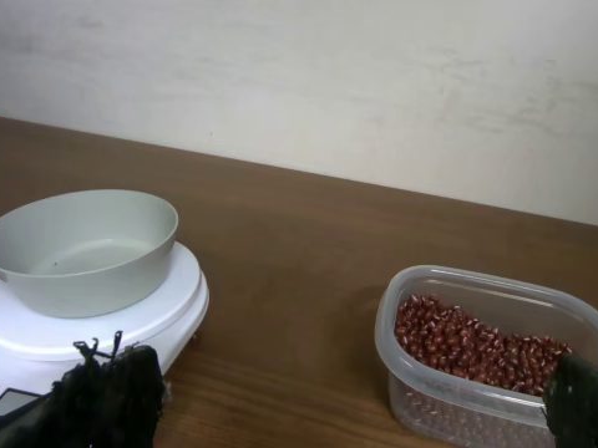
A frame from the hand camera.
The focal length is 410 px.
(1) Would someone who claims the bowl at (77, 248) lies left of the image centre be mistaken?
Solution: no
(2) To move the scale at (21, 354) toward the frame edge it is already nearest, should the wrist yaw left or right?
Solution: right
